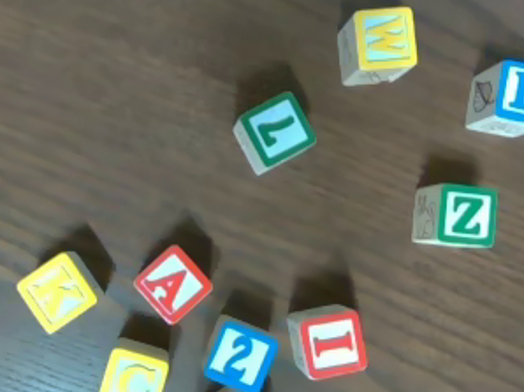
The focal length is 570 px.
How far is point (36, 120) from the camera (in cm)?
31.3
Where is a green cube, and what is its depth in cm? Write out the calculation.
Pixel: (275, 136)
Opposite edges: (260, 106), (288, 161)
Span in the image = sqrt((288 - 260)^2 + (161 - 106)^2) = 62 px
Real span: about 3.1 cm
Depth = focal length * real span / span in the image = 570 * 3.1 / 62 = 28.5 cm
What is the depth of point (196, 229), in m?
0.315
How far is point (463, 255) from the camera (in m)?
0.318
